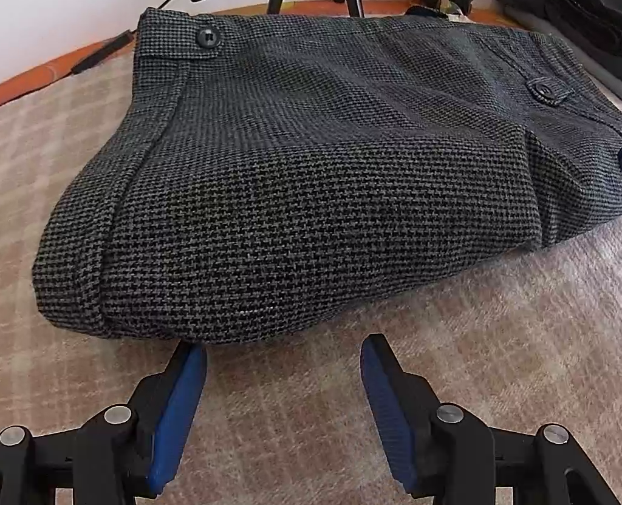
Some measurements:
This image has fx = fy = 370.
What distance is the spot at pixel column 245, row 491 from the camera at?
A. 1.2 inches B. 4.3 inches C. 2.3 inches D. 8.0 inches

B.

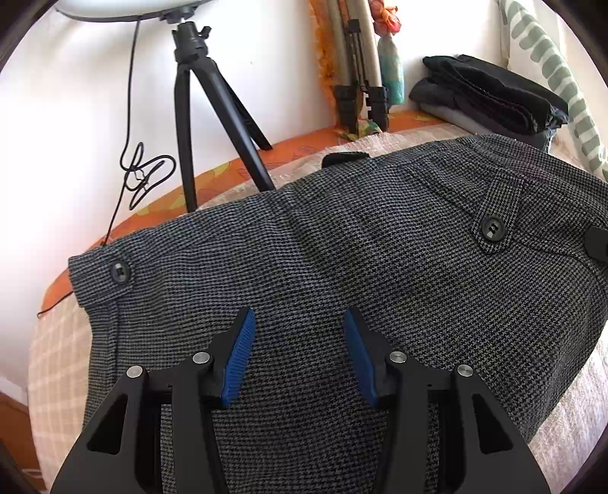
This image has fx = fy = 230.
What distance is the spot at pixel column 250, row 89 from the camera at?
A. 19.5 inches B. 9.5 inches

B.

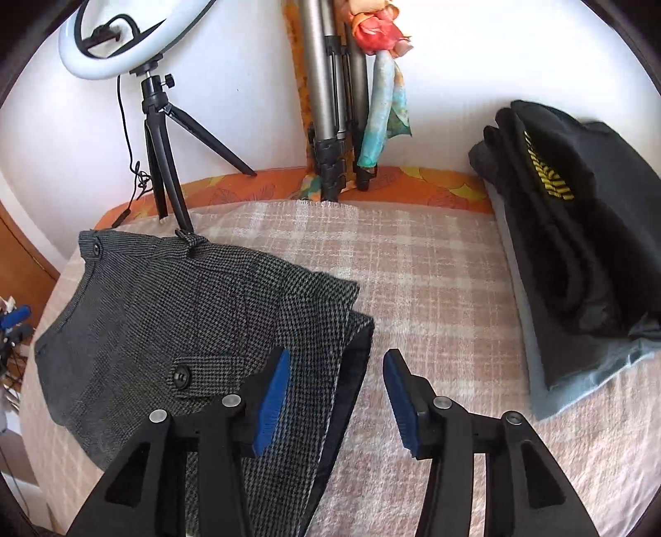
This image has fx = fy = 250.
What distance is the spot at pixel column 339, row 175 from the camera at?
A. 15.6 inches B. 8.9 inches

B.

